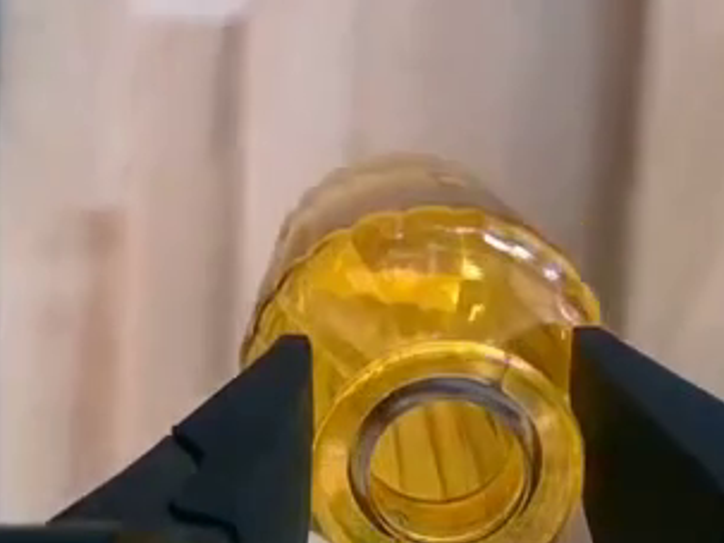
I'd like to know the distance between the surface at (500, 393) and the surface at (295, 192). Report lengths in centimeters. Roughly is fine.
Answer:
Estimated: 20 cm.
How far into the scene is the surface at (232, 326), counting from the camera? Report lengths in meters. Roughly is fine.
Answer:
Approximately 0.29 m.
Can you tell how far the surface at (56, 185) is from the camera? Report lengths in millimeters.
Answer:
Estimated at 285 mm.
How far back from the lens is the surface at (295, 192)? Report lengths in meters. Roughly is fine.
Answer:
Estimated at 0.28 m.
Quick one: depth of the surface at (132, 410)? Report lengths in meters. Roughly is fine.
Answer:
Looks like 0.29 m.
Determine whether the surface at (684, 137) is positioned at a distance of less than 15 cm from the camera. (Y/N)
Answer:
N
